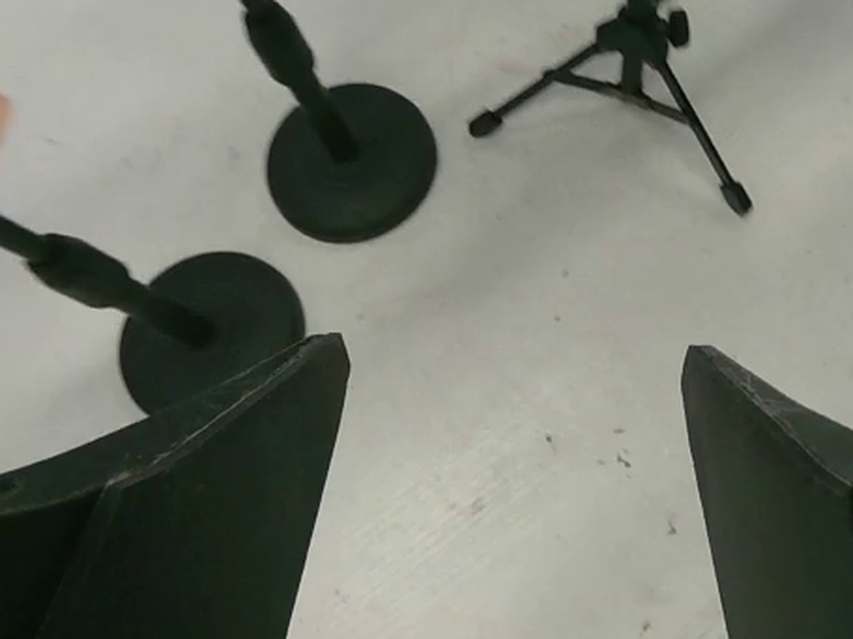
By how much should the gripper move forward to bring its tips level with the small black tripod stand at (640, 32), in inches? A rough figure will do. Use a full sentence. Only counting the approach direction, the small black tripod stand at (640, 32) is forward of the fingertip plane by 11 inches.
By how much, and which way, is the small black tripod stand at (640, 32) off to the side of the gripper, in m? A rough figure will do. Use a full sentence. Compared with the fingertips, the small black tripod stand at (640, 32) sits off to the side by 0.06 meters right.
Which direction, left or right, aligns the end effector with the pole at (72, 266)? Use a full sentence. Compared with the jaws, the pole at (72, 266) is off to the left.
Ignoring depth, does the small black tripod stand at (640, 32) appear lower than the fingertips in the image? No.
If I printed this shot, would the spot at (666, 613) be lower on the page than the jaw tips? Yes.
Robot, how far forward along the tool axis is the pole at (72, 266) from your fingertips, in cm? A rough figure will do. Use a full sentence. The along-axis distance from the fingertips to the pole at (72, 266) works out to 11 centimeters.
